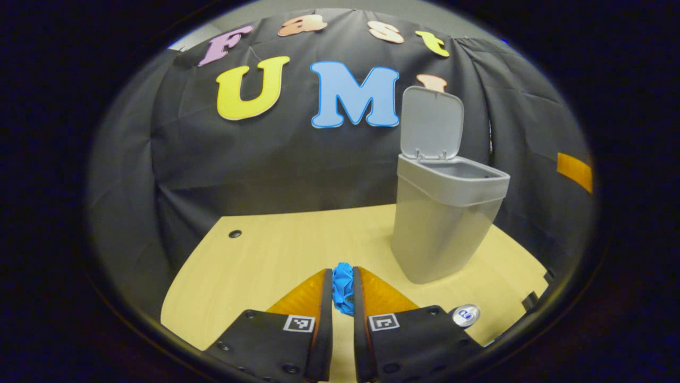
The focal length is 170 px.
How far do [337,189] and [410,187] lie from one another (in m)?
0.364

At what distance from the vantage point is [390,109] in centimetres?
54.3

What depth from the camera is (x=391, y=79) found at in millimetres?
488

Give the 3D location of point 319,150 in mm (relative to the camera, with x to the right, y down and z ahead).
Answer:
(-67, -177, 579)

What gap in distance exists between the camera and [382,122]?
0.561 meters

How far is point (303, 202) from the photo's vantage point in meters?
0.655

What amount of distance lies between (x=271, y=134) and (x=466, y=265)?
763 millimetres

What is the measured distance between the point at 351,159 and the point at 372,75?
38.8cm

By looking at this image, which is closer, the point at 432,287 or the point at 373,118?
the point at 432,287

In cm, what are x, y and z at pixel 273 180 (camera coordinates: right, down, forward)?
(-23.8, -6.1, 59.3)

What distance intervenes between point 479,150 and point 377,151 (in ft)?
2.216

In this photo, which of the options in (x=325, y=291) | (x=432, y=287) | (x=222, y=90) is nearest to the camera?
(x=325, y=291)

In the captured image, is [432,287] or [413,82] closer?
[432,287]

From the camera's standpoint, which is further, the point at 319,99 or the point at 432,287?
the point at 319,99

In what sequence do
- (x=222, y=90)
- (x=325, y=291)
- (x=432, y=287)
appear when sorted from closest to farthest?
(x=325, y=291)
(x=432, y=287)
(x=222, y=90)

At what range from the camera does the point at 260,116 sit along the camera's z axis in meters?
0.486

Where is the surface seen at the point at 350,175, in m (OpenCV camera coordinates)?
(0.047, -0.084, 0.643)

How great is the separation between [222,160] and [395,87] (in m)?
0.729

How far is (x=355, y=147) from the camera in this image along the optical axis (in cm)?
59.8

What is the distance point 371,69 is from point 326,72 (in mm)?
170

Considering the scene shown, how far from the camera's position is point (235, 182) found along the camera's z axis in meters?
0.564

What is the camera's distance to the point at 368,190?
0.687 m

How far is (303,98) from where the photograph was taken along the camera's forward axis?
47.6 cm
